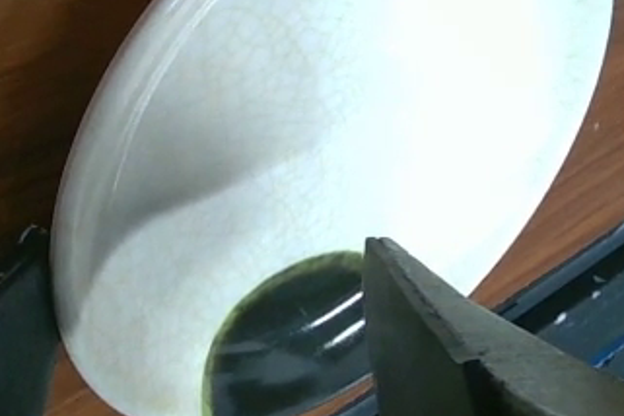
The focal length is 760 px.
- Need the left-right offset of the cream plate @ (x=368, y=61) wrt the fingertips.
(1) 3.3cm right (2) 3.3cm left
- (1) 3.3cm right
